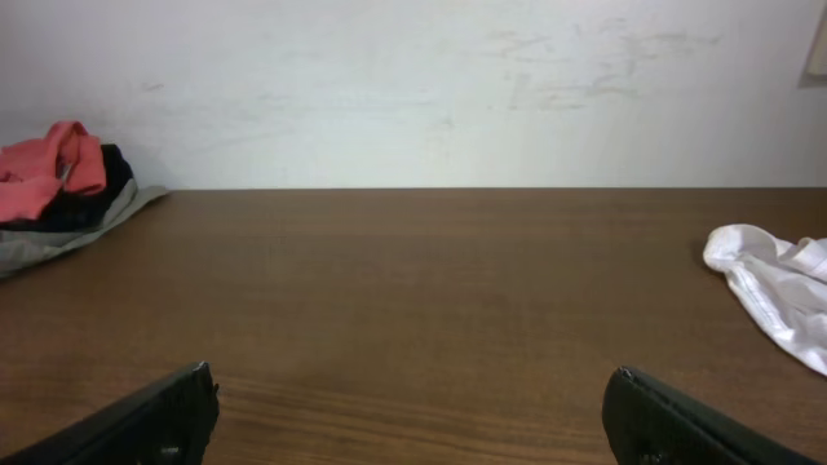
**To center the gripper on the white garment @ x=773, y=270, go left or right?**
right

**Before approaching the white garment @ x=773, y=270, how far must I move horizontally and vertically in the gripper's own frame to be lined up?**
right 31.6cm, down 11.1cm

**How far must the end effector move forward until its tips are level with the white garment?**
24.6cm

